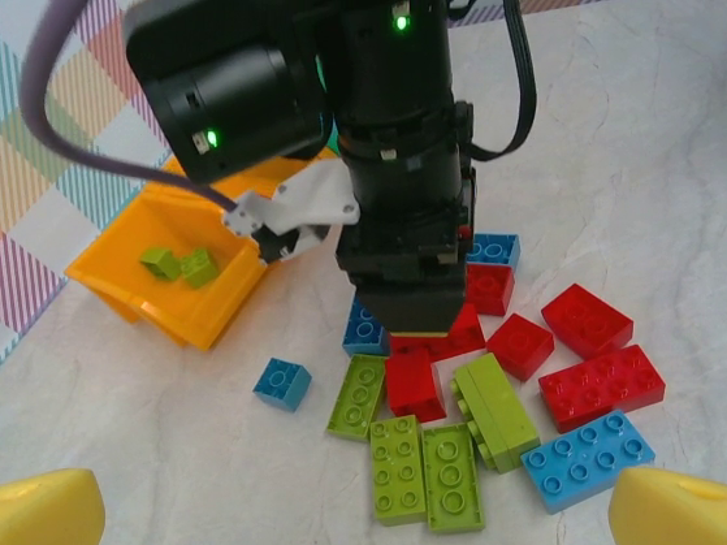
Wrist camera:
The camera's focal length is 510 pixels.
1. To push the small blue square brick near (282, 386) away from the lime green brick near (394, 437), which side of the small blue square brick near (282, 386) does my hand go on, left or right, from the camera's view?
Right.
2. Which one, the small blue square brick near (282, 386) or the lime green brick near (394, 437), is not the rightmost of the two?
The small blue square brick.
